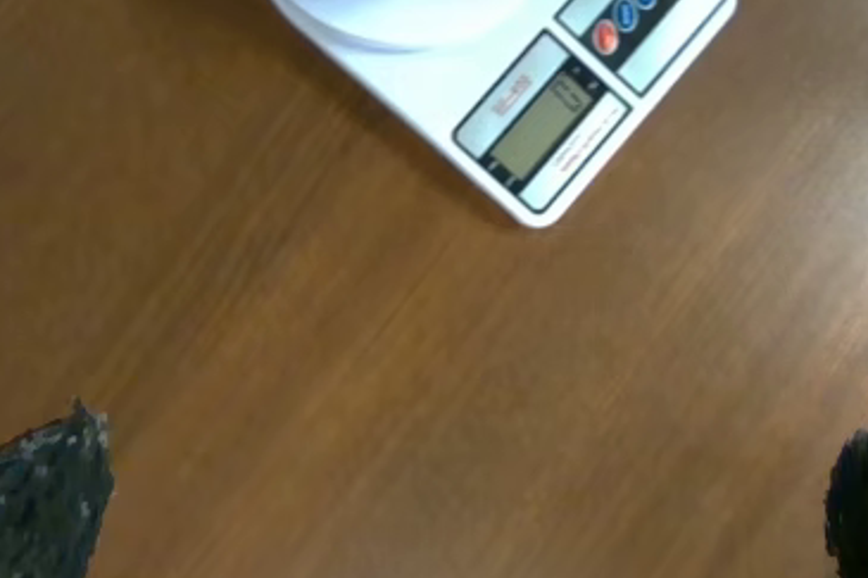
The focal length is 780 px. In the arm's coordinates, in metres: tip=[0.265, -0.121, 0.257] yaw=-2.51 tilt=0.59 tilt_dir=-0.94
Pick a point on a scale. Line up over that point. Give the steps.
Scale: pixel (519, 53)
Spot straight below the gripper: (476, 342)
Gap right in the picture ≈ 0.017 m
Gap up in the picture ≈ 0.132 m
Picture right, in the arm's axes = (cos(yaw), sin(yaw)) = (cos(-2.51), sin(-2.51)) = (-0.807, -0.590)
Picture up, in the arm's axes = (-sin(yaw), cos(yaw)) = (0.590, -0.807)
Move = gap right × picture right + gap up × picture up = 0.017 × (-0.807, -0.590) + 0.132 × (0.590, -0.807) = (0.064, -0.117) m
Target = tip + move = (0.265, -0.121) + (0.064, -0.117) = (0.329, -0.238) m
Length of the move = √(0.064² + (-0.117)²) = 0.133 m
Lined up before moving (within 0.02 m)? 0.133 ≥ 0.02, so no
